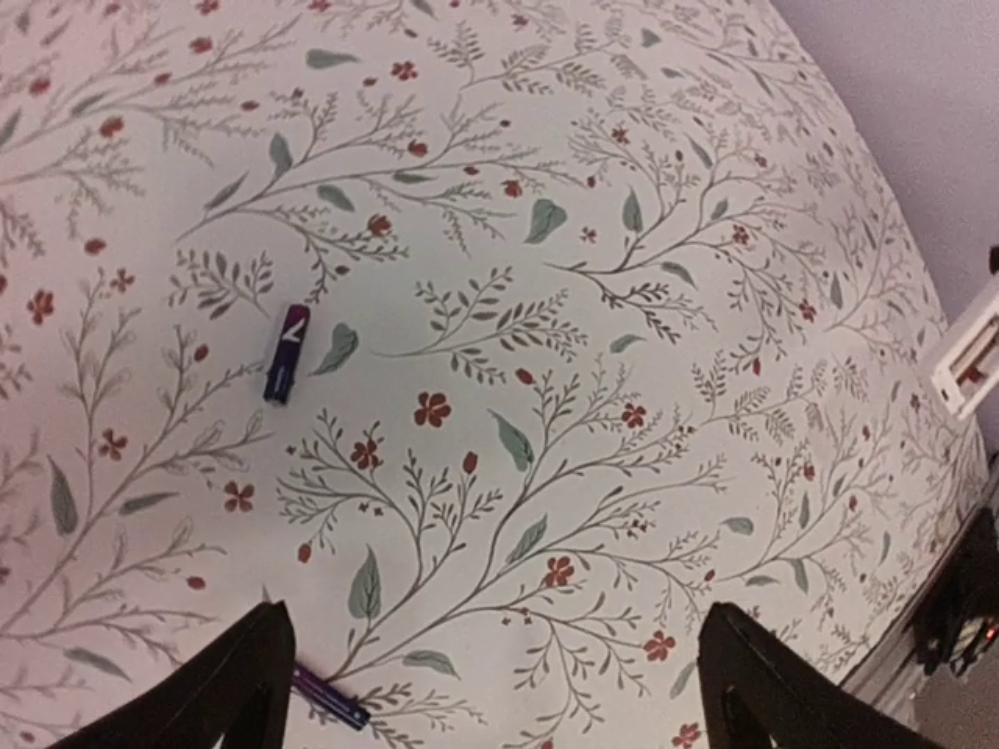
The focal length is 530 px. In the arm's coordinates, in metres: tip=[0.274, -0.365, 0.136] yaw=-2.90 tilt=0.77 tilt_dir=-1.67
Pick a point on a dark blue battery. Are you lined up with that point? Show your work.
Dark blue battery: pixel (297, 320)
Where the gripper would land if it went straight down: (400, 573)
Gap right in the image ≈ -0.052 m
Gap up in the image ≈ 0.104 m
Image right, in the arm's axes = (cos(yaw), sin(yaw)) = (cos(-2.90), sin(-2.90)) = (-0.971, -0.239)
Image up, in the arm's axes = (-sin(yaw), cos(yaw)) = (0.239, -0.971)
Move = gap right * image right + gap up * image up = -0.052 * (-0.971, -0.239) + 0.104 * (0.239, -0.971) = (0.075, -0.089) m
Target = tip + move = (0.274, -0.365) + (0.075, -0.089) = (0.349, -0.454) m
Distance to move = sqrt(0.075^2 + (-0.089)^2) = 0.116 m
Lined up (within 0.02 m)? 0.116 >= 0.02, so no
